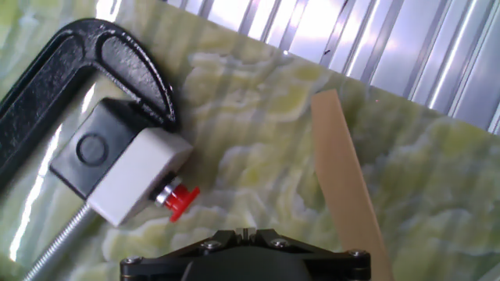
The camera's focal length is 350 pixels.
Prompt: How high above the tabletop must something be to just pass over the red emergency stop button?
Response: ~49 millimeters

